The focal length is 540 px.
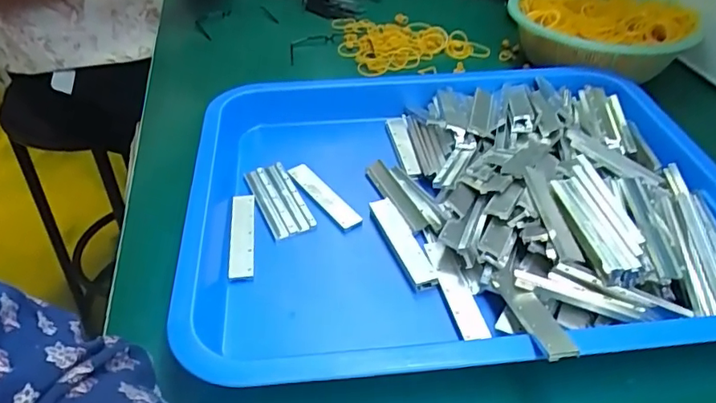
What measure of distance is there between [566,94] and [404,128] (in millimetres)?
153

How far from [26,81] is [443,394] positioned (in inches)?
31.93

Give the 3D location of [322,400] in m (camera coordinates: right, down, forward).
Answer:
(-0.019, 0.104, 0.284)

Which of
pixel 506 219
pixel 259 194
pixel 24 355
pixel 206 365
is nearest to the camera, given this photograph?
pixel 24 355

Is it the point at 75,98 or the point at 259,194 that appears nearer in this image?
the point at 259,194

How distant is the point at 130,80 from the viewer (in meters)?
0.768

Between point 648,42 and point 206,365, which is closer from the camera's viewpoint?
point 206,365

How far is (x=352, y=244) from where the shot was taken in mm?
381

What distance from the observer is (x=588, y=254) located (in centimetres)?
33.2

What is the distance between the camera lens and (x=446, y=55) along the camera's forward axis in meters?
0.626

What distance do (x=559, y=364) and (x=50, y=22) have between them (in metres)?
0.744

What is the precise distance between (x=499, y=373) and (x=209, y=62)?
0.557m

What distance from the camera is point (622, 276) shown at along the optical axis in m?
0.316

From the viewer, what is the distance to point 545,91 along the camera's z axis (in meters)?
0.502

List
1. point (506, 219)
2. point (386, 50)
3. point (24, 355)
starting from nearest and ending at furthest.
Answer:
point (24, 355), point (506, 219), point (386, 50)

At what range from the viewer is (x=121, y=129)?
794mm

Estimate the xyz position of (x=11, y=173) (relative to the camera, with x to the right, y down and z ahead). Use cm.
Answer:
(-137.3, -11.3, 214.9)

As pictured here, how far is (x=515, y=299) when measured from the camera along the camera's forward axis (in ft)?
1.050

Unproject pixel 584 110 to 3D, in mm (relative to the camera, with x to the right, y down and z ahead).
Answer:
(202, -81, 483)

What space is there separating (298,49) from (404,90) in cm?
19.9

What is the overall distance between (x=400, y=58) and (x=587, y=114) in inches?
8.76

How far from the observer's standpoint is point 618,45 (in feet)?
1.679

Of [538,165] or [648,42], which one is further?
[648,42]
